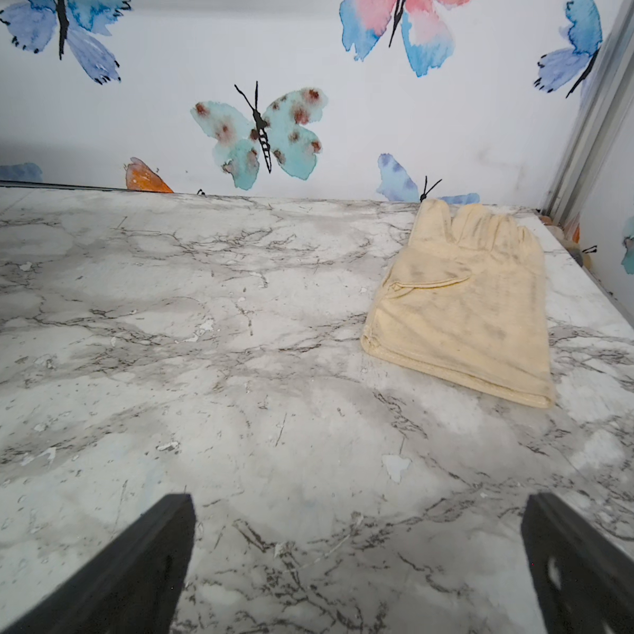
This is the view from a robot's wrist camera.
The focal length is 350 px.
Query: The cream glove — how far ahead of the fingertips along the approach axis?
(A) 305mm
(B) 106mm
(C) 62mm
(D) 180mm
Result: D
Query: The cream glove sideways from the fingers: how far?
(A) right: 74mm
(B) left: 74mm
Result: A
